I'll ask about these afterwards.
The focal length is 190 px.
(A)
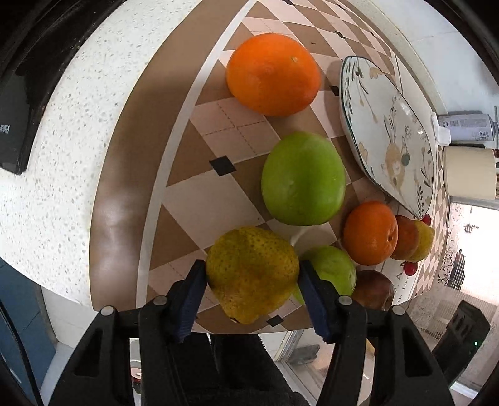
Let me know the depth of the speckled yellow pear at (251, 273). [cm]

Its depth is about 8.9 centimeters.

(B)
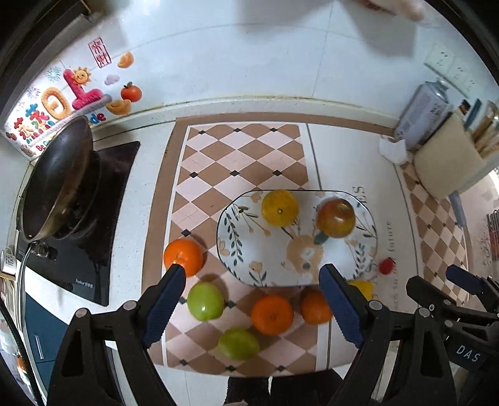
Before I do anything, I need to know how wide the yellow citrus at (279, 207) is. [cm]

Approximately 5.7 centimeters.

